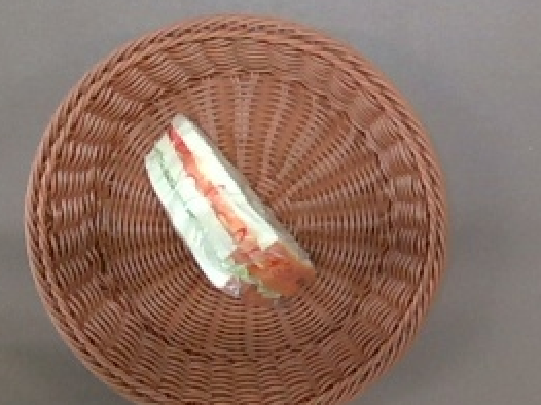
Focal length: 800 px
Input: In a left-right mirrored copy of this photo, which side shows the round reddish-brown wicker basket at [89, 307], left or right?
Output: right
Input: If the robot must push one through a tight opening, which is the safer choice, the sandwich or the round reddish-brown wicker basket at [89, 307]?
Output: the sandwich
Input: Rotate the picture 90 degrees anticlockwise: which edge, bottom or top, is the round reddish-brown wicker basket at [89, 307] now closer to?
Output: bottom
